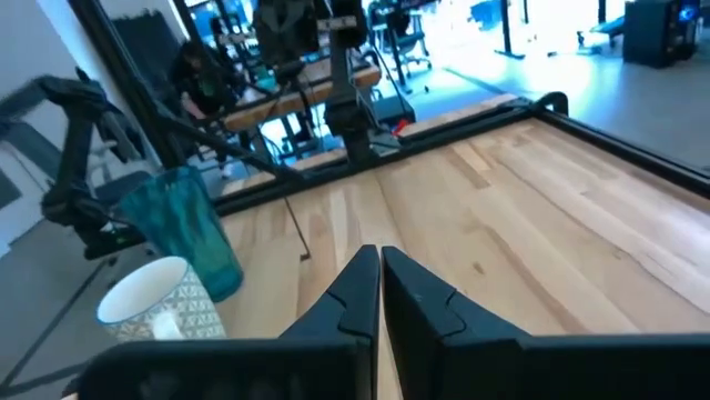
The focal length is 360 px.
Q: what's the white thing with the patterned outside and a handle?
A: a mug
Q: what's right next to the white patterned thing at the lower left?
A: a see-through teal cup
Q: How far does the tumbler near (182, 231) sit from pixel (660, 211)? Reply in plain English.
A: Straight line: 55.3 centimetres.
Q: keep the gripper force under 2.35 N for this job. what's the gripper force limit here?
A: the gripper force should stay under 2.35 N.
Q: Straight-line distance, pixel (332, 237) to pixel (151, 309)? Reply in plain English.
A: It comes to 32.2 centimetres.
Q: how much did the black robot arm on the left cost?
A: can't tell from the photo
